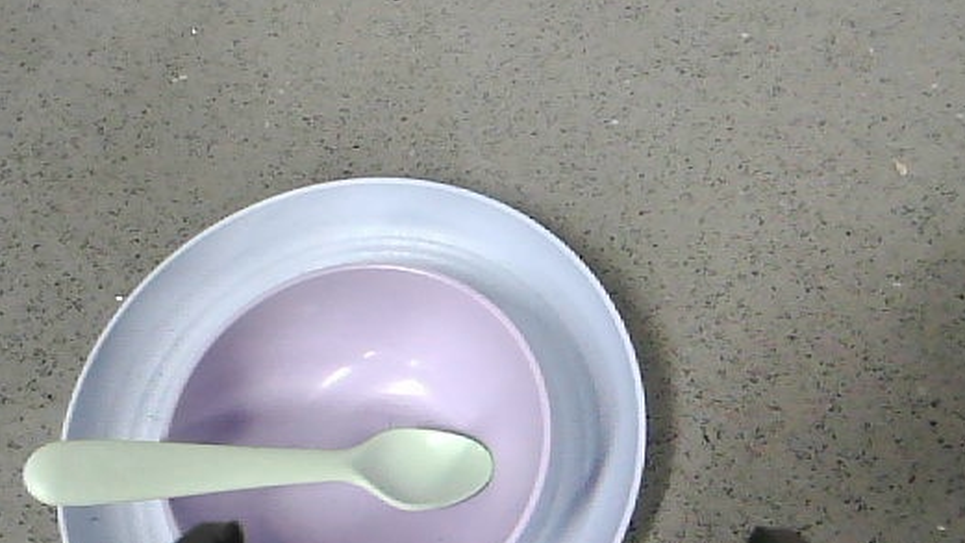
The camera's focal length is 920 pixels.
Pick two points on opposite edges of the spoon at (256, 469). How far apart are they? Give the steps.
Physical size ≈ 15.4 cm
Edge pixels: (25, 469), (491, 469)
Size in pixels = 491 - 25 = 466 px
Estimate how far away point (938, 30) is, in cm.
44.4
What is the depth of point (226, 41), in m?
0.485
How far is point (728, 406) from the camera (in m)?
0.362
